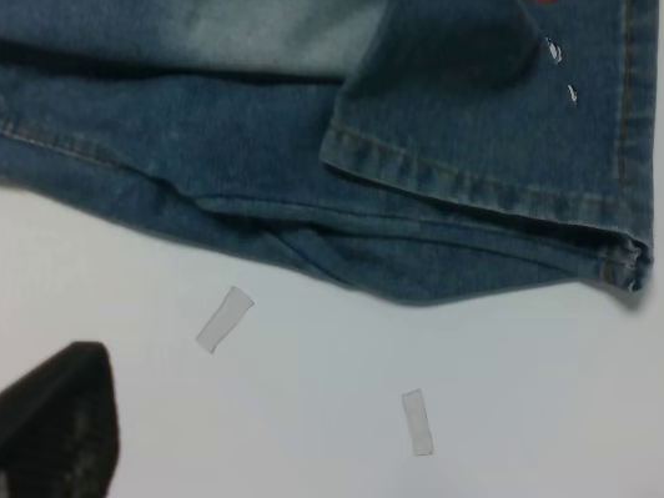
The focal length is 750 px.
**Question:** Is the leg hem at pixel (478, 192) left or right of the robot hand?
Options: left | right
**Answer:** right

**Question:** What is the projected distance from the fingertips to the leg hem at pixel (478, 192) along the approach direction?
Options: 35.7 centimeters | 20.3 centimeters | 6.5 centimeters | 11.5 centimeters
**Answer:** 20.3 centimeters

